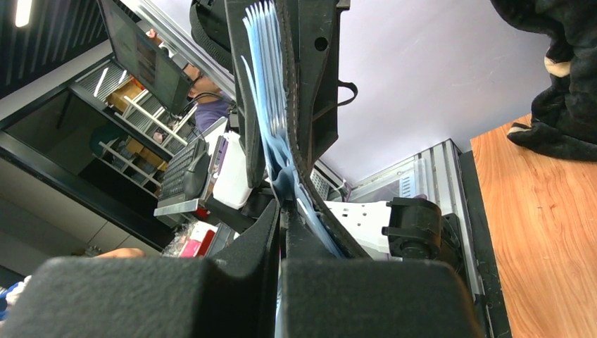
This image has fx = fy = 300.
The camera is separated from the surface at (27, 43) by 3.16 meters.
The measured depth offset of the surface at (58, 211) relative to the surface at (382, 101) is 3.10 meters.
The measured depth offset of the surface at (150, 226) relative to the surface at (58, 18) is 0.88 meters.
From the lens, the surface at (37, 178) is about 3.53 meters away.
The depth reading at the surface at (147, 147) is 4.29 meters.
